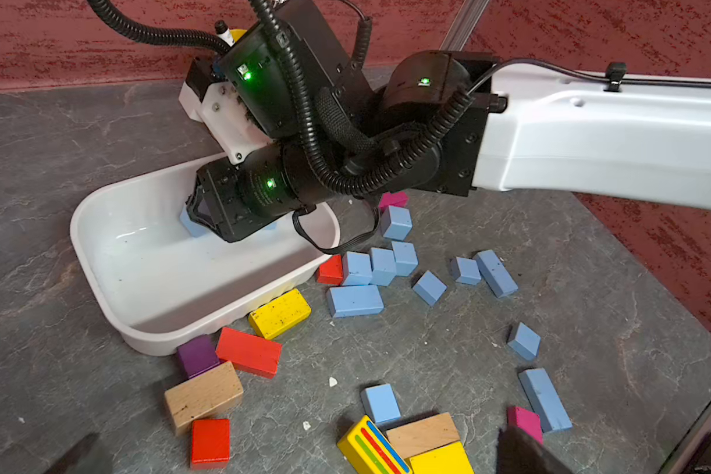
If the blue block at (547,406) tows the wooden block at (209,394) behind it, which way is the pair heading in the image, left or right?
right
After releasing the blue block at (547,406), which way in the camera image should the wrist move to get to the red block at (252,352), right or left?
left
